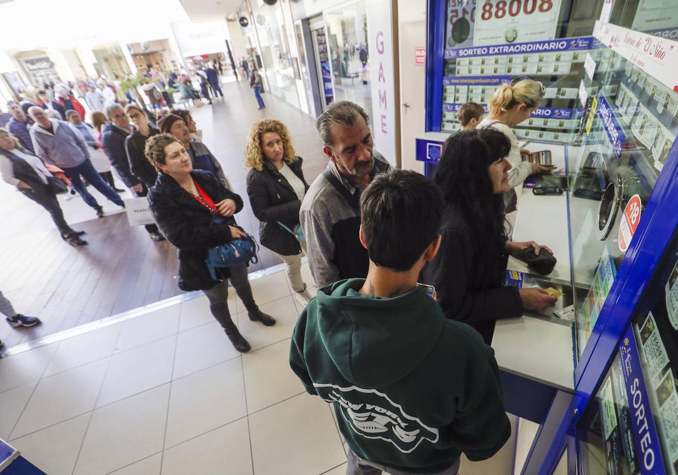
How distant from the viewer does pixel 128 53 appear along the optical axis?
70.3 ft

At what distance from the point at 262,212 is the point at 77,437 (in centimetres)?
199

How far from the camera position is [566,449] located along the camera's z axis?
38.9 inches

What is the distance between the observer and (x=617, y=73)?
123cm

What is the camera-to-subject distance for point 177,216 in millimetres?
1929

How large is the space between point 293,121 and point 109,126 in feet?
19.5

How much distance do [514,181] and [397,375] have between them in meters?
1.75

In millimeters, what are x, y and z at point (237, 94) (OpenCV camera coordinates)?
(-5325, -7521, 16484)

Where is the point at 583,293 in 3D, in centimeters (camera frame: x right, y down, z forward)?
(92, 21, 118)

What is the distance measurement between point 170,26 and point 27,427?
26227 millimetres

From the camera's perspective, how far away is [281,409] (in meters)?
2.13

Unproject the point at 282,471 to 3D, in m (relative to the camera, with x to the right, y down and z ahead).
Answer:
(-0.33, 1.35, 1.82)

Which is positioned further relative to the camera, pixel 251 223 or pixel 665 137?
pixel 251 223

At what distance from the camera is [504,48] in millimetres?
2602

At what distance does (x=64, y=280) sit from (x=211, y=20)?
2361 centimetres

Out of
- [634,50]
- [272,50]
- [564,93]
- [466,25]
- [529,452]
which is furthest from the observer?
[272,50]

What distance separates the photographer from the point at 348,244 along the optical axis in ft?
5.22

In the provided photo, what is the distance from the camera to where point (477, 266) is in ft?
4.11

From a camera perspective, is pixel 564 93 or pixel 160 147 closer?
pixel 160 147

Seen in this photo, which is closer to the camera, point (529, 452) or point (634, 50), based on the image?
point (634, 50)

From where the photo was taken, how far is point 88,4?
14.0m

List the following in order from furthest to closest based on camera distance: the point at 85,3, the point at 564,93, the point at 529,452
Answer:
the point at 85,3 → the point at 564,93 → the point at 529,452

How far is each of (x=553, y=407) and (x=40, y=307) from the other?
183 inches
